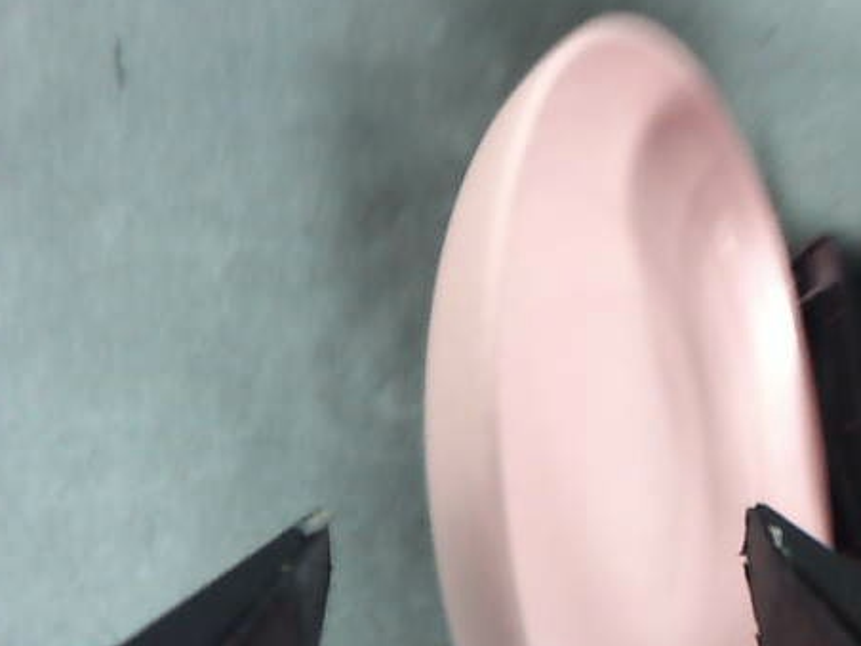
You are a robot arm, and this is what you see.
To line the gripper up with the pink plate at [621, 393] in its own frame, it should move 2cm right and 3cm down.
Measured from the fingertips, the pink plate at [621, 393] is 12cm away.
